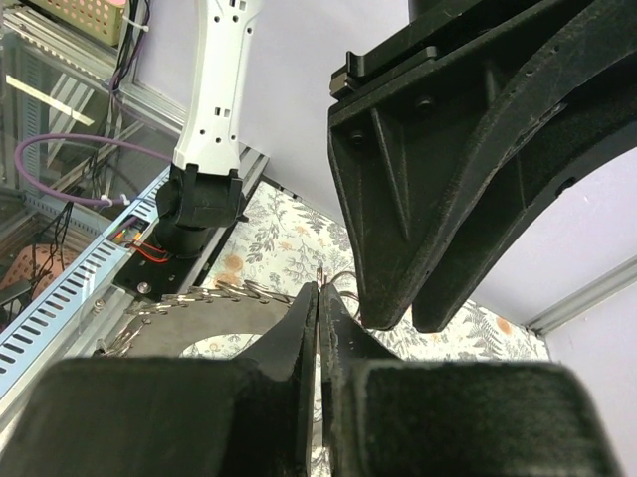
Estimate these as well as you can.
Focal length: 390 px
How far off is point (x=257, y=211) from whoever took this picture?
Answer:
Approximately 663mm.
Distance of point (x=439, y=202) from the lens?
Answer:
Point (x=439, y=202) sits about 126mm away.
Is point (x=566, y=21) set back farther from the camera than point (x=45, y=342)?
Answer:
no
Which one is deeper in the image, point (x=134, y=59) or point (x=598, y=143)?
Answer:
I think point (x=134, y=59).
how far away is point (x=449, y=347) from the camera in this shot
Answer:
Close to 683mm.
